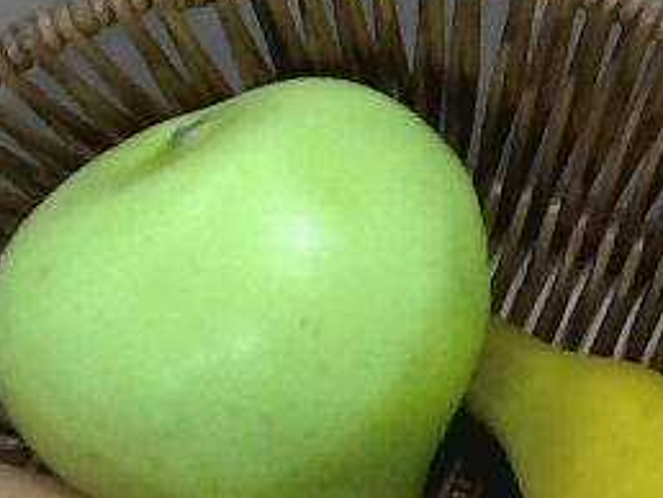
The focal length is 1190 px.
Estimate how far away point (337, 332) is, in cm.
15.8
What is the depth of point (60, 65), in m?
0.194
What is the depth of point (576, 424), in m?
0.171
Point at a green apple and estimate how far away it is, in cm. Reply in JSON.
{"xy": [240, 309], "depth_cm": 15.8}
